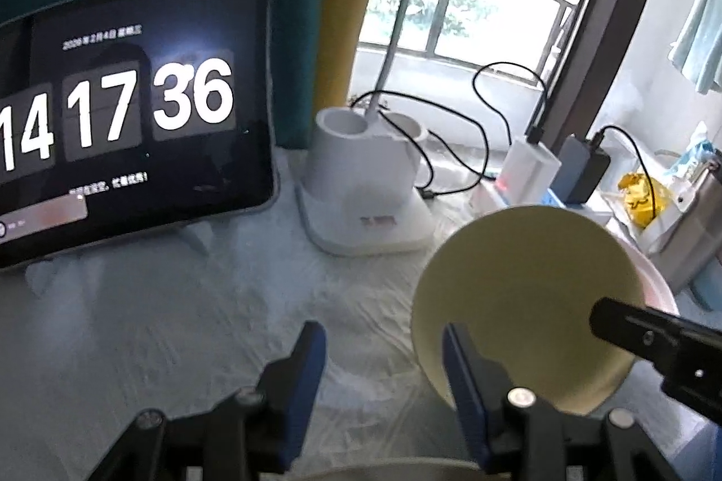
Suppose the picture is rotated 270 degrees clockwise. Is the tablet clock then in the top or bottom half?
bottom
If you cut the picture in two and binned the half without the part of the yellow bowl near (513,311), which half, right or left, did you bin?
left
